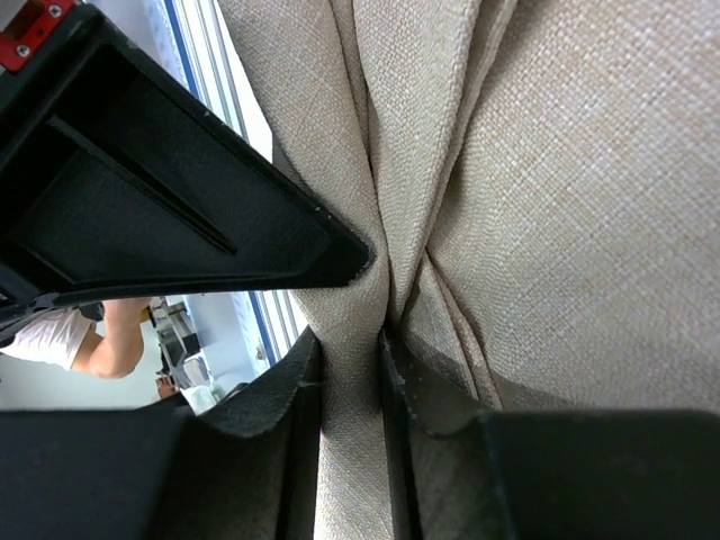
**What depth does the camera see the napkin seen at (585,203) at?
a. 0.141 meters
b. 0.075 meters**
b

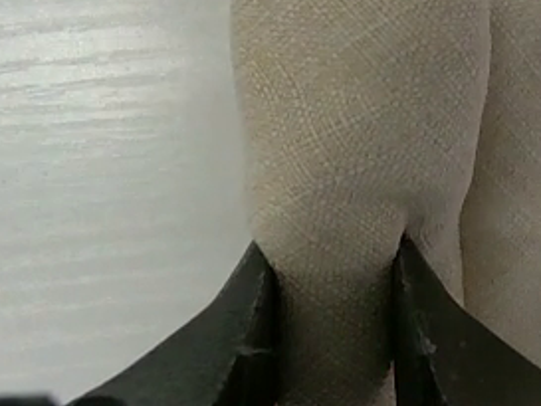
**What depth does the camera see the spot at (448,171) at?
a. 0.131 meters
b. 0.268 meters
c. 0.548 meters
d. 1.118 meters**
a

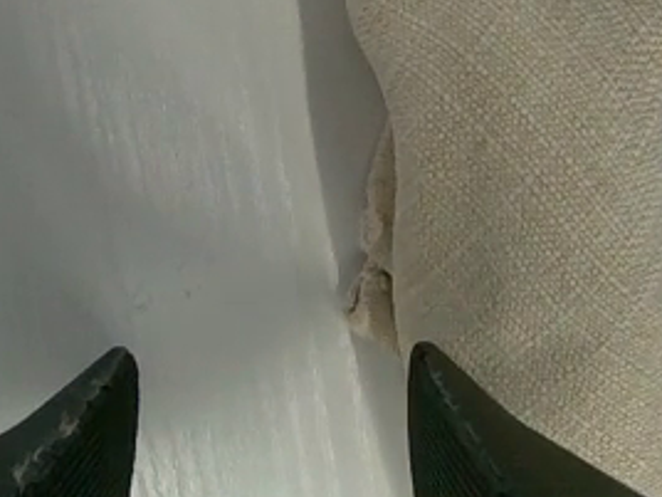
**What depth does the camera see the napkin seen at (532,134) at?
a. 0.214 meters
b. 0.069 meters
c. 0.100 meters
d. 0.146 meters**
d

